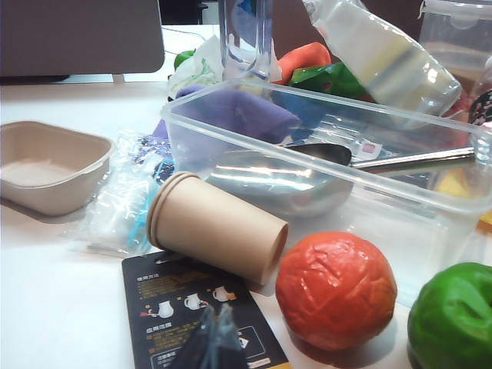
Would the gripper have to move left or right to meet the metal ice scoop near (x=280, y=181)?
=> right
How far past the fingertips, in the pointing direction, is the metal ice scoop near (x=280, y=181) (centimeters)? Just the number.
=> 18.4
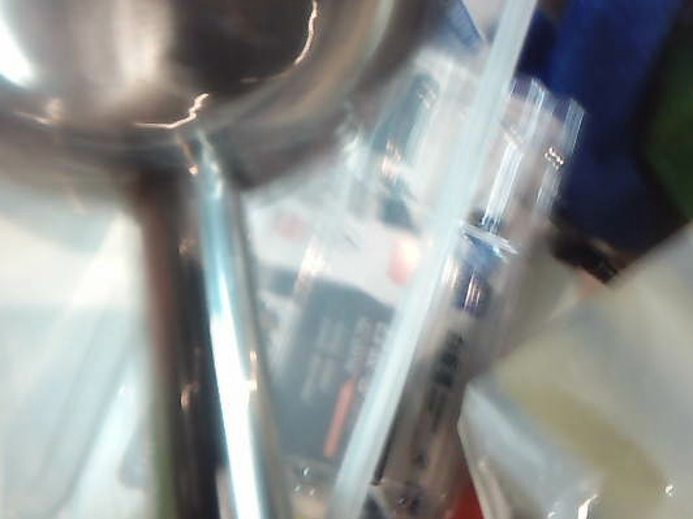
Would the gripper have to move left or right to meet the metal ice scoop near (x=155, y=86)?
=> left
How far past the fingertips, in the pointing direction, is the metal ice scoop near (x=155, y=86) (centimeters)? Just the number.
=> 9.6
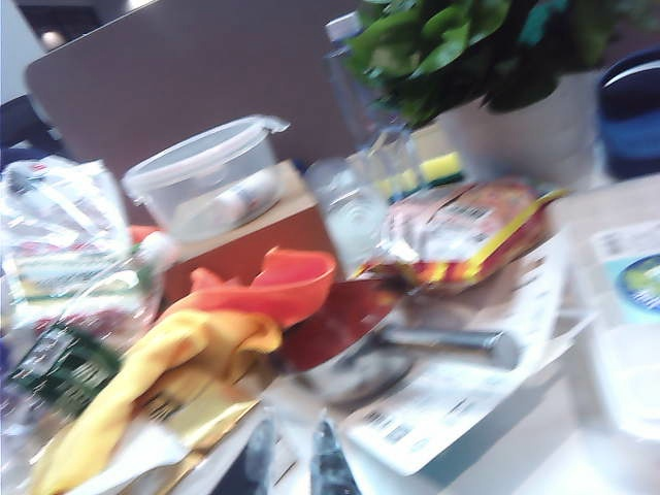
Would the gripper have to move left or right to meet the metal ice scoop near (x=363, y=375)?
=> right
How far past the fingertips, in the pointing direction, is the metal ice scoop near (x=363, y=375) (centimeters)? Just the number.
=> 15.4
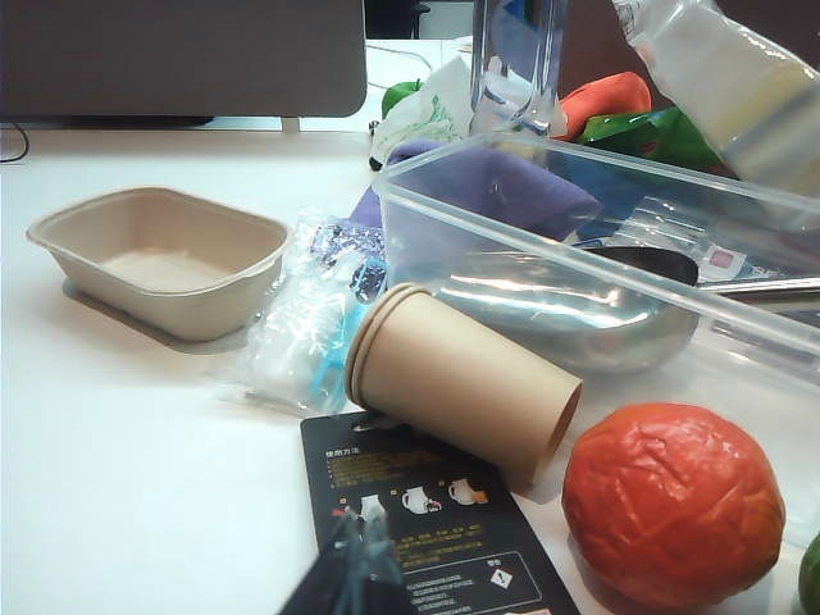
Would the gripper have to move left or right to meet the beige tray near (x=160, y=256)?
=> left
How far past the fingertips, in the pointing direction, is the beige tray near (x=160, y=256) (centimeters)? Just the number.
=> 36.1
